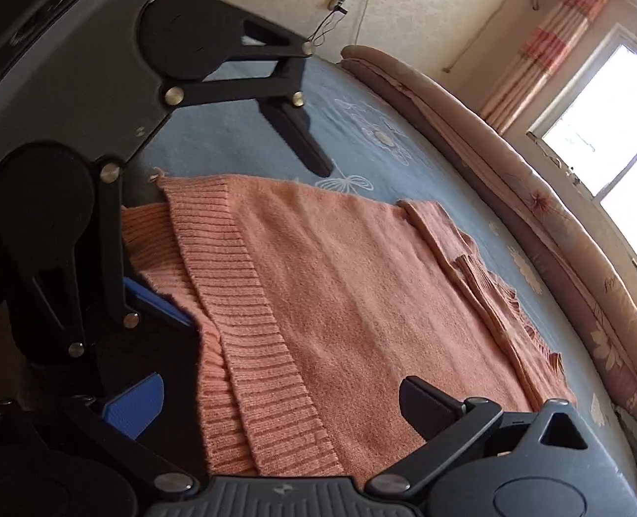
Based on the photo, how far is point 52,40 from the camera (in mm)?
81

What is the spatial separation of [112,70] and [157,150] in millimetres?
197

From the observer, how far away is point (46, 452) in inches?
1.94

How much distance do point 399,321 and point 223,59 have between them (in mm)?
238

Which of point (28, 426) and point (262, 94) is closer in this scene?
point (28, 426)

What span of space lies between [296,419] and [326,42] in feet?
6.920

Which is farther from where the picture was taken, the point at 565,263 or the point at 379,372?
the point at 565,263

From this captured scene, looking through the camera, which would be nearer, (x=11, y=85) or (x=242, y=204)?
(x=11, y=85)

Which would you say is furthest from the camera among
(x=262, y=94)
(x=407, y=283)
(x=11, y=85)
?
(x=407, y=283)

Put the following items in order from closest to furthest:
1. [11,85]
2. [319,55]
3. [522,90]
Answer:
1. [11,85]
2. [319,55]
3. [522,90]

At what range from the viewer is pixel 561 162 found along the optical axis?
2.193 metres

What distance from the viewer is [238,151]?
357 millimetres

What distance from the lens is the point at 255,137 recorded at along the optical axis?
1.314 feet

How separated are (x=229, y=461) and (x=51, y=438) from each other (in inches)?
4.05

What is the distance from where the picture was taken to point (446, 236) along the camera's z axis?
0.525m

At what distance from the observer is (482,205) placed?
0.998 m

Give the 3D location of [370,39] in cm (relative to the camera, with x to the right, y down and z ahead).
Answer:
(34.6, -134.6, 196.2)

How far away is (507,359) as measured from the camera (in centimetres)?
40.3

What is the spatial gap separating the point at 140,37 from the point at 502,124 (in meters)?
2.813

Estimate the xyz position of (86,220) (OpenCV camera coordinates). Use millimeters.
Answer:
(-83, -16, 114)

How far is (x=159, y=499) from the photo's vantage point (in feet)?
0.158

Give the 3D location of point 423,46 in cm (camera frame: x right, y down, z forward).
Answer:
(75.4, -147.4, 217.1)

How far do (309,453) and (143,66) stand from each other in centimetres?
19.4
